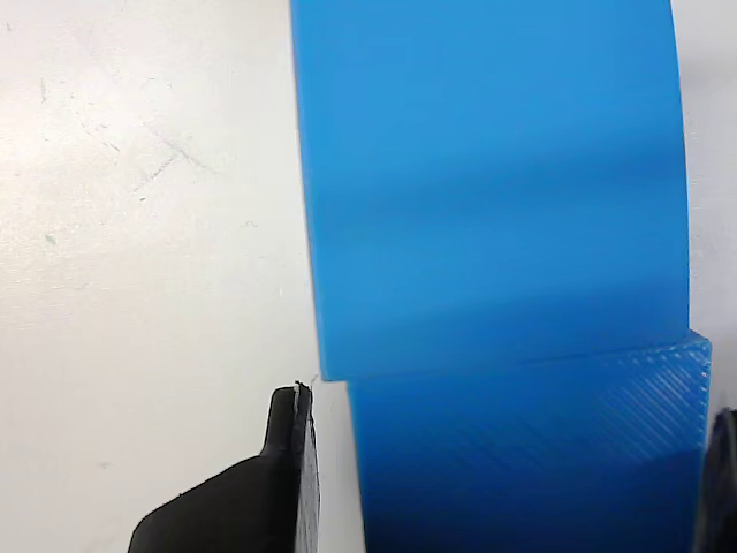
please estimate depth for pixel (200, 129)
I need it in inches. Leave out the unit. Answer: 6.0
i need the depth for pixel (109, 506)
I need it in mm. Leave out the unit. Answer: 168
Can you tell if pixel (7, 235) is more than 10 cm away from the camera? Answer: Yes.
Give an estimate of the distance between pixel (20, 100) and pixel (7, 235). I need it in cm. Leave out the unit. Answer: 3.0
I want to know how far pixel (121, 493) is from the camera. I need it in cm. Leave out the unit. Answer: 16.8
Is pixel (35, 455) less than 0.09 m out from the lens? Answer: No.
